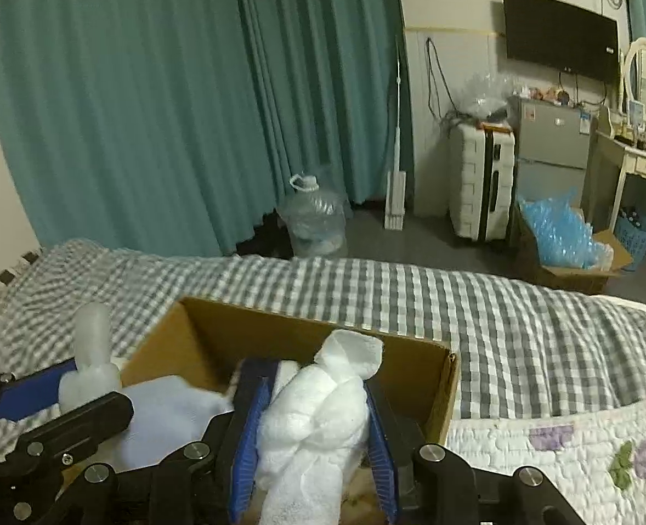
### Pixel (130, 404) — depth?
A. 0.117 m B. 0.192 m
A.

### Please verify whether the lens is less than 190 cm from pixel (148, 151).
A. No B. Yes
B.

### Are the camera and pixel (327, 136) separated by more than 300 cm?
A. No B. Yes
A.

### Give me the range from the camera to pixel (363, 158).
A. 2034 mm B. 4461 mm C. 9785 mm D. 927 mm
A.

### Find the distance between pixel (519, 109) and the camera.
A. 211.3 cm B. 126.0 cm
B.

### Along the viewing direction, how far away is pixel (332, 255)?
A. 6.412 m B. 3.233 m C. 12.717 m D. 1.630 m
D.

